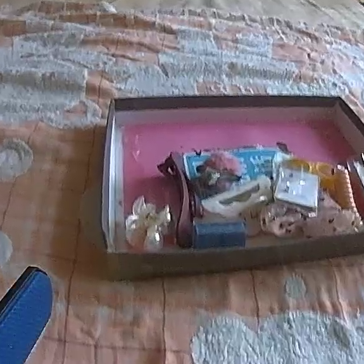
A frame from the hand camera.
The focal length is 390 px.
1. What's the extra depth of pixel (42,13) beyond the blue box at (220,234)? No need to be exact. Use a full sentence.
Relative to the blue box at (220,234), pixel (42,13) is further back by 0.44 m.
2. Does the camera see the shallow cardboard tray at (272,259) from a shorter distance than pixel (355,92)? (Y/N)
Y
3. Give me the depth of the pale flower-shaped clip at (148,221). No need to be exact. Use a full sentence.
The distance from the camera to the pale flower-shaped clip at (148,221) is 0.32 m.
